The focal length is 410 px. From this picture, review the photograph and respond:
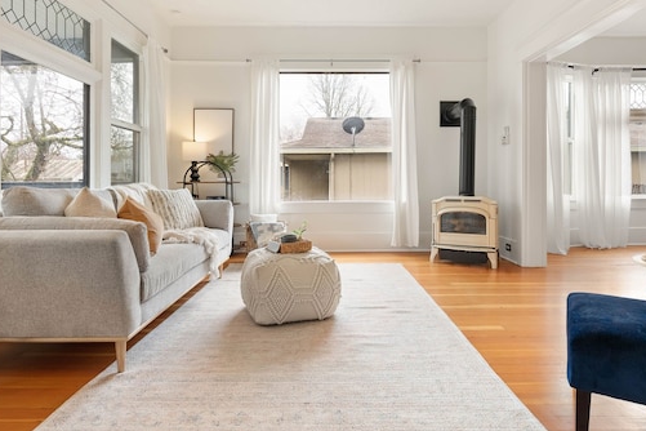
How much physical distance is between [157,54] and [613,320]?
15.9 feet

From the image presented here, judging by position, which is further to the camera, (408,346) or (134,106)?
(134,106)

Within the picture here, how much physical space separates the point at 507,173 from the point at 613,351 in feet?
12.5

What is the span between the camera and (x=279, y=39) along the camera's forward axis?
5.17 metres

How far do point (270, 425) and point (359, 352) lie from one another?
75cm

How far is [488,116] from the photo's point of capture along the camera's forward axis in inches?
207

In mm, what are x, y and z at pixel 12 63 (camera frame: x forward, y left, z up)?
(2775, 2090, 1024)

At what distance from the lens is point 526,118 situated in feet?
14.2

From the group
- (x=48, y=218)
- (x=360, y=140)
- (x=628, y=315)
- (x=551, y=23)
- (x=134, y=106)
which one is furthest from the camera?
(x=360, y=140)

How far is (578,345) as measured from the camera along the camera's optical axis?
1.39m

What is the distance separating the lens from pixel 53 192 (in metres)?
2.47

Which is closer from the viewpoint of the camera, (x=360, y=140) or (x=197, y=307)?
(x=197, y=307)

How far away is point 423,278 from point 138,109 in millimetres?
3539

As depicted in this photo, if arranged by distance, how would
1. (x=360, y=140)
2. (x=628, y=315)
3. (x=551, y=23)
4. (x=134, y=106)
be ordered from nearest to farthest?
(x=628, y=315) → (x=551, y=23) → (x=134, y=106) → (x=360, y=140)

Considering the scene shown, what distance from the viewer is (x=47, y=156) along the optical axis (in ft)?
10.6

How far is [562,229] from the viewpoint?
5.20 meters

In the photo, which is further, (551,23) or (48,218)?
(551,23)

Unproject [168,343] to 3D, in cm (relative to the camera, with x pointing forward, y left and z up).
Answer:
(241, 88, -72)

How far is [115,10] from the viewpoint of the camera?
383cm

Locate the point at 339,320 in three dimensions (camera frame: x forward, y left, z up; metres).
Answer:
(2.75, -0.11, -0.69)

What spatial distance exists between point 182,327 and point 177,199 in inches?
56.8

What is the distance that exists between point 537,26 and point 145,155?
4.32 metres

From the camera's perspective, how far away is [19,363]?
220cm
